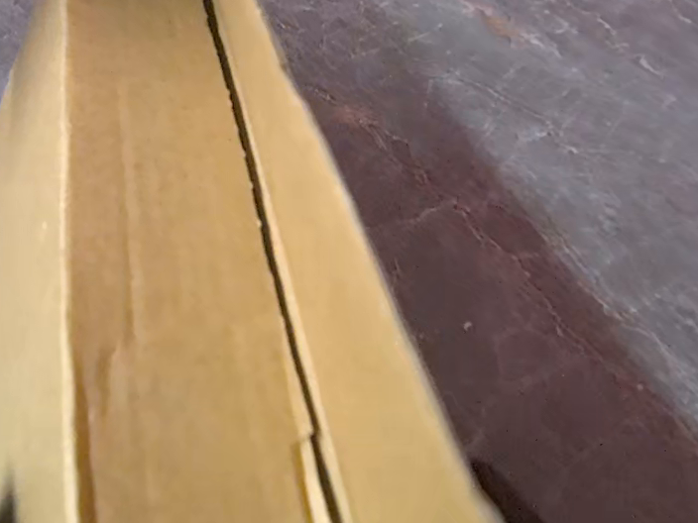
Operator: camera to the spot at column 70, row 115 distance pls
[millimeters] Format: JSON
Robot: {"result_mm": 112}
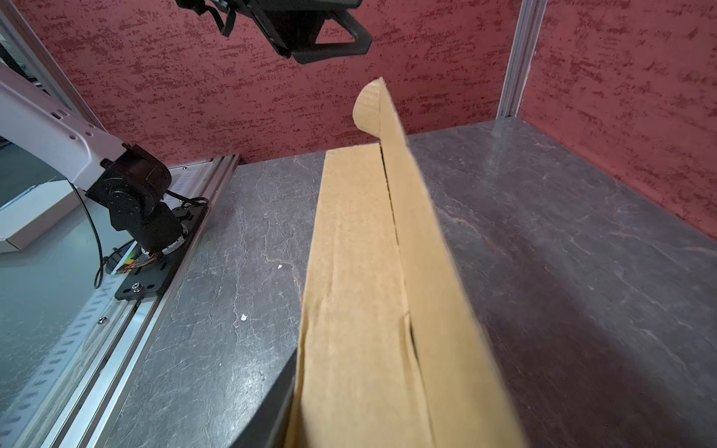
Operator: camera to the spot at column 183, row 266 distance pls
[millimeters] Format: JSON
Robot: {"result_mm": 401}
